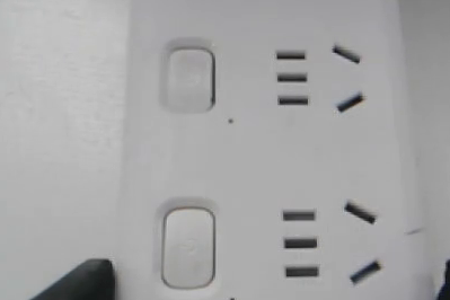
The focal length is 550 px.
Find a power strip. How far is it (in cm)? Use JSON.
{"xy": [273, 274], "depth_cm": 12.4}
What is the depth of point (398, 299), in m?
0.12
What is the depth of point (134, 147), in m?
0.14
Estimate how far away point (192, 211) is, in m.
0.13
